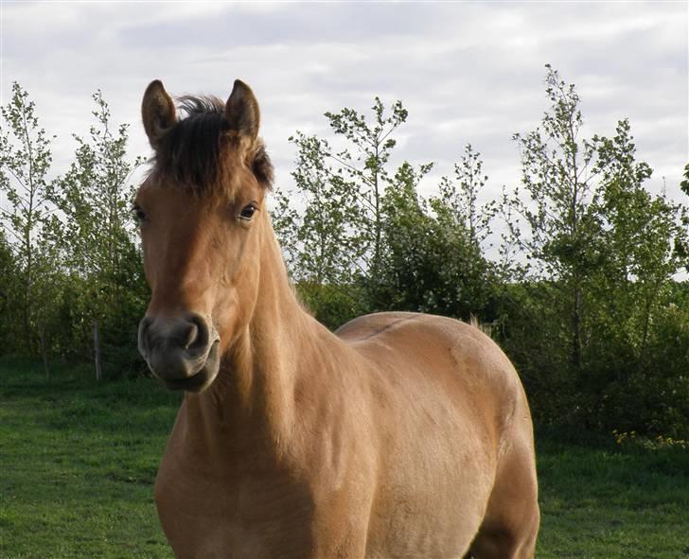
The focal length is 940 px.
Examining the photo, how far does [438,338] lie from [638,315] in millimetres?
7700

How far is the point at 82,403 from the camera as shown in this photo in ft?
50.8

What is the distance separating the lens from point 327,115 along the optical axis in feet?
48.8

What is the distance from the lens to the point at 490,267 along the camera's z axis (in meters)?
13.0

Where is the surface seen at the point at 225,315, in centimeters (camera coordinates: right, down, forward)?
(-35, 11, 279)

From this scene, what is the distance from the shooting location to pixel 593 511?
913 cm

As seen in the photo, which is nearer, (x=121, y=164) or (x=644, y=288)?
(x=644, y=288)

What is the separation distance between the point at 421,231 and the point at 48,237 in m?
11.4

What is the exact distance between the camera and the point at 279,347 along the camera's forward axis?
10.3 ft

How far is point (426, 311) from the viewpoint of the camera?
12758 mm

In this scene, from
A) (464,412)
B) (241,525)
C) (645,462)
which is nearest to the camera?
(241,525)

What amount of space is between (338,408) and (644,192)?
31.0 feet

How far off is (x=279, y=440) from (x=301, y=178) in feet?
42.4

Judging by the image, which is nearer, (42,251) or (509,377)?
(509,377)

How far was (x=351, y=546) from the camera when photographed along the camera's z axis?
3.13 m

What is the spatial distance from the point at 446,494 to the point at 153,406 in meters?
11.8

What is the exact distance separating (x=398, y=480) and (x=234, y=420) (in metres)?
0.83

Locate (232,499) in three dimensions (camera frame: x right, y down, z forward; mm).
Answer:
(-358, 704, 3008)

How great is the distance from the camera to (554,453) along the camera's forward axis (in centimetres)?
1123

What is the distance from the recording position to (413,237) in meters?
13.2

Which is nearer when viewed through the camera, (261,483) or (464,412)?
(261,483)

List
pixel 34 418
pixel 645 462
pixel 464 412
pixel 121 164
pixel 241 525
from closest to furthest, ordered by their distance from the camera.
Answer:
pixel 241 525 → pixel 464 412 → pixel 645 462 → pixel 34 418 → pixel 121 164

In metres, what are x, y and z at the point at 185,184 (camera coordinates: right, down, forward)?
(-0.47, -0.28, 2.78)
